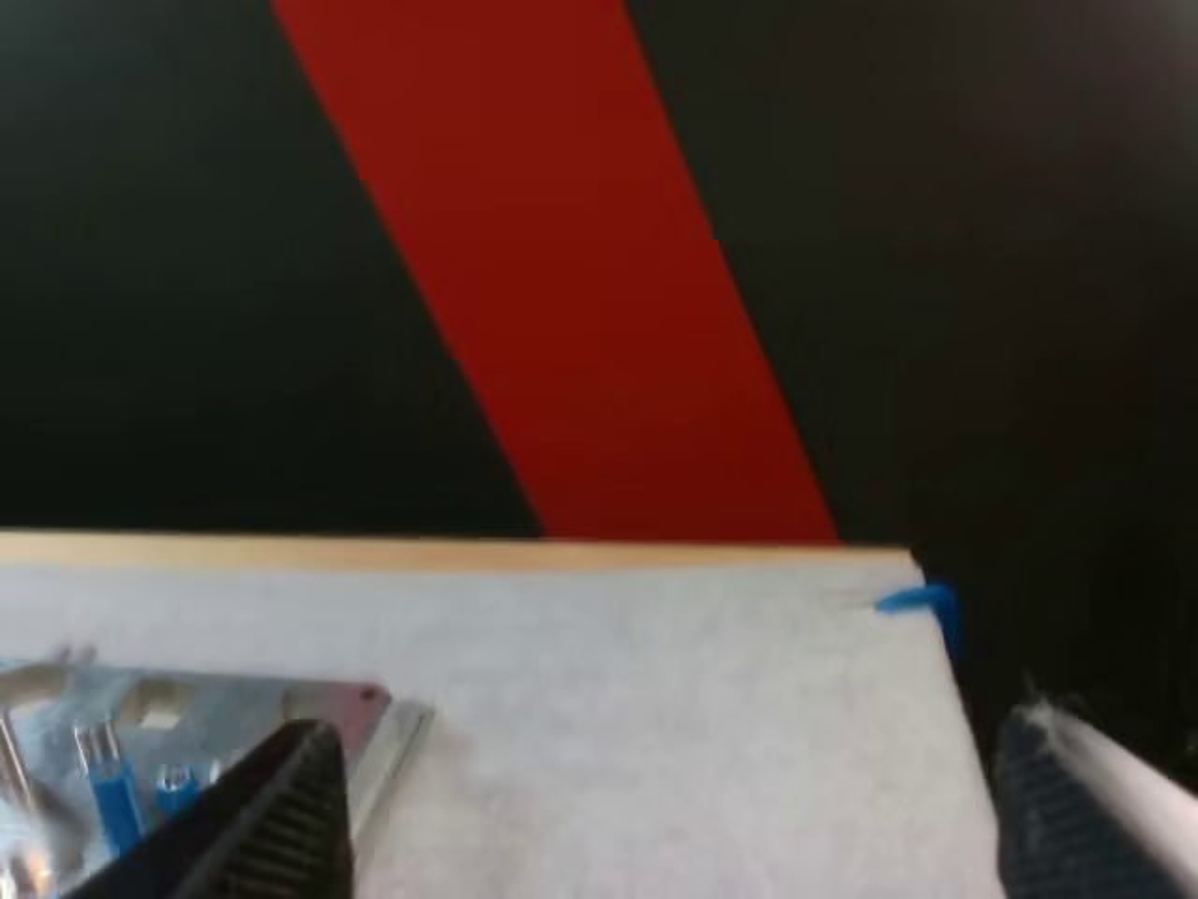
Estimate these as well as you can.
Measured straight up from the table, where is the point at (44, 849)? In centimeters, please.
approx. 5.4 cm
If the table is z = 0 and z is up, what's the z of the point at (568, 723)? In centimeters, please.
approx. 0.0 cm
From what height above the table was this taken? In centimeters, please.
approx. 42.9 cm
